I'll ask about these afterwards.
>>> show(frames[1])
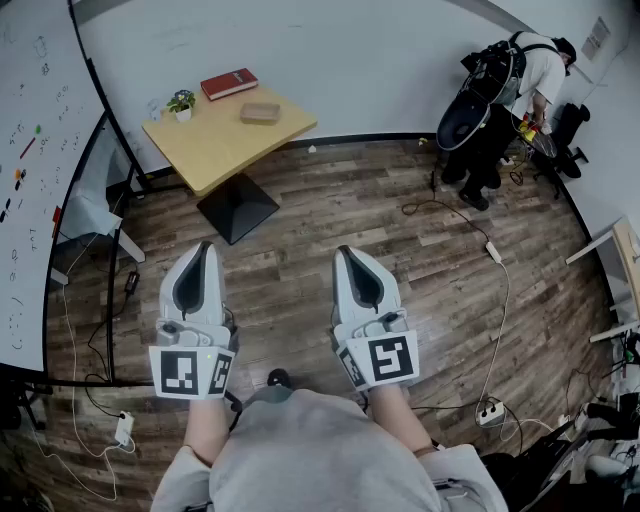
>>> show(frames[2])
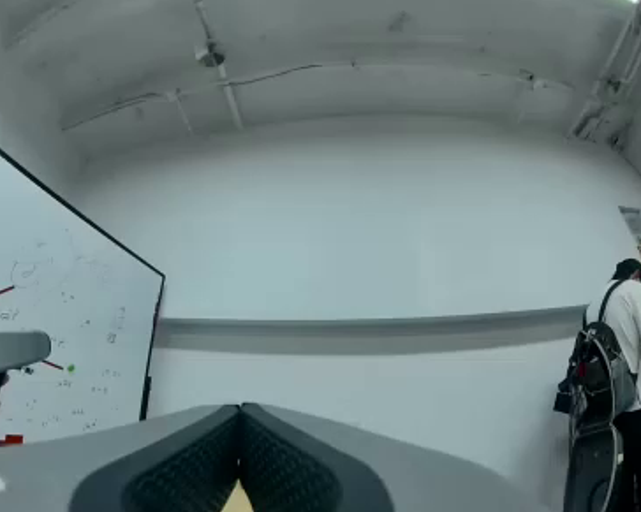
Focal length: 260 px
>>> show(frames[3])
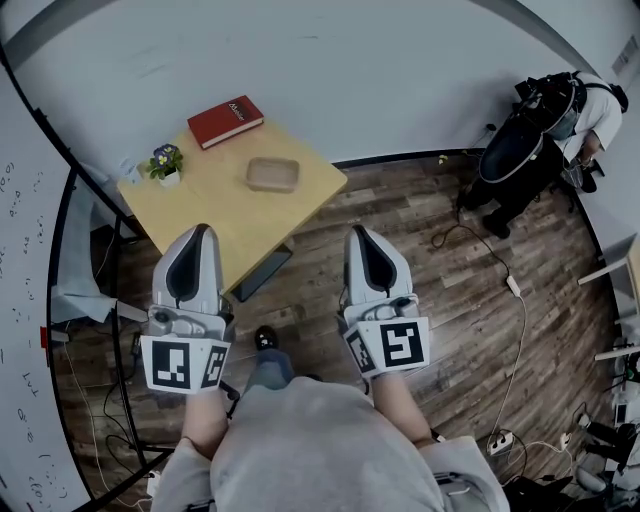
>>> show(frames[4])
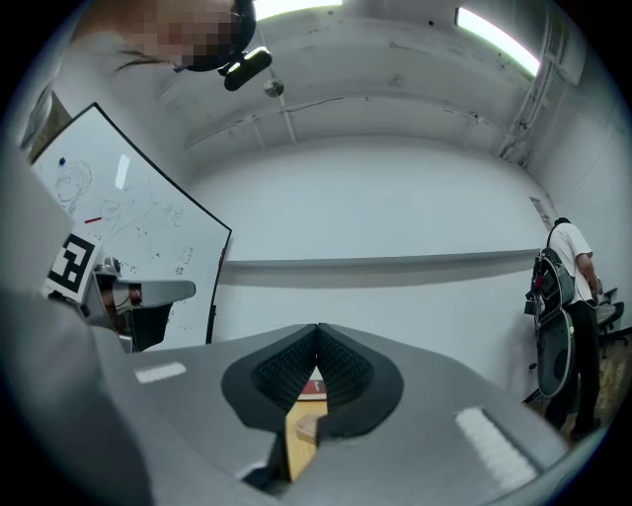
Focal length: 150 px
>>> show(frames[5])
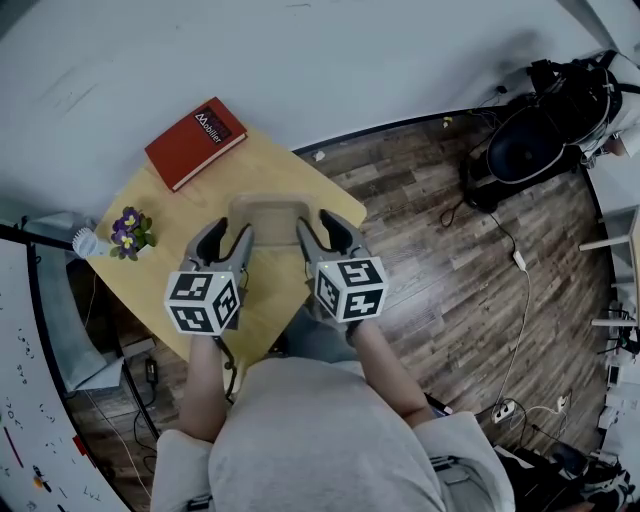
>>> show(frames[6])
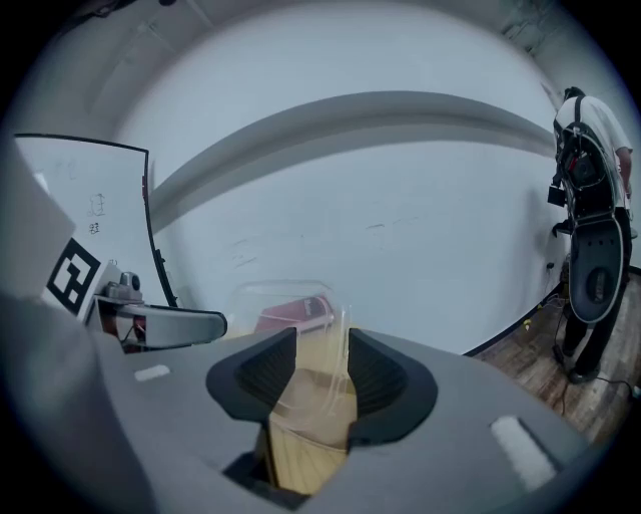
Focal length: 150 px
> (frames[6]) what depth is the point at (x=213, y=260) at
0.69 m.
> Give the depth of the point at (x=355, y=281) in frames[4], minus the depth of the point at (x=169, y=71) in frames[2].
-0.66 m.
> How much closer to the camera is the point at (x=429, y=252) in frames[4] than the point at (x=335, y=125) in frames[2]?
1.18 m.
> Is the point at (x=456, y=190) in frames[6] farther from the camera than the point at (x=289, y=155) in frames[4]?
Nope.
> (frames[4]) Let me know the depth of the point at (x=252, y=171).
1.49 m.
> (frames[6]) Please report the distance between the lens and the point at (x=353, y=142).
0.56 m.
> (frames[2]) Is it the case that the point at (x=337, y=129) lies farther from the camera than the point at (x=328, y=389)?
Yep.
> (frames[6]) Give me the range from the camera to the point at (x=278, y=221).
0.63 m.
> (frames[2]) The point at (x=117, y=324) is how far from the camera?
0.90 m.
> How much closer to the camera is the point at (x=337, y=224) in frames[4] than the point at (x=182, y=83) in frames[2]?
0.64 m.
